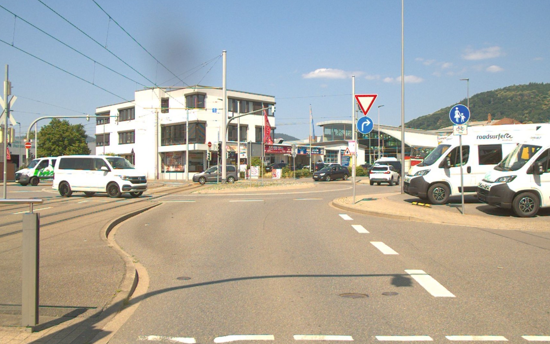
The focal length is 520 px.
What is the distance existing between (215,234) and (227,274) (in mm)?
4600

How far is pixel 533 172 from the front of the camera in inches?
605

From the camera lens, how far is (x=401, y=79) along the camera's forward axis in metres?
24.6

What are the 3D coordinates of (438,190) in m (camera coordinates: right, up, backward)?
(5.73, -0.61, -18.38)

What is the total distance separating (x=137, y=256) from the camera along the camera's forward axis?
892 cm

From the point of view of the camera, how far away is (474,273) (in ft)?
24.6

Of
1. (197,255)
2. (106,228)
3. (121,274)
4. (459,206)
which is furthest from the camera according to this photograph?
(459,206)

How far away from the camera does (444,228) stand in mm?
13014

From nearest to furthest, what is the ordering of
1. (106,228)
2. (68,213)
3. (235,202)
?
(106,228) < (68,213) < (235,202)

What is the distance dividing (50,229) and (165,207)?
24.3 ft

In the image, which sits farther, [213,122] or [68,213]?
[213,122]

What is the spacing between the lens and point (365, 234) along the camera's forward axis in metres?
11.8

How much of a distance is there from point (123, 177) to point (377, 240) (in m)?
16.6

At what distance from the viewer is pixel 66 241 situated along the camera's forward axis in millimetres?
9823

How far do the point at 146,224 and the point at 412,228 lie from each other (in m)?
6.97

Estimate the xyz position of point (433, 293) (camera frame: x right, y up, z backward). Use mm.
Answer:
(1915, -1388, -6315)

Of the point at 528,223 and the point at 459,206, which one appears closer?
the point at 528,223

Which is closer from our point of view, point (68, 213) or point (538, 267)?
point (538, 267)

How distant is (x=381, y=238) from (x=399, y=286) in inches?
171

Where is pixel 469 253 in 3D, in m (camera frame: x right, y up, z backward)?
(3.44, -1.38, -9.25)

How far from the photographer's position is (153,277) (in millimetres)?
7136

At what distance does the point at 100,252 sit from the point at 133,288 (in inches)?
103

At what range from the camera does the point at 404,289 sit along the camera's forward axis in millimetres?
6644
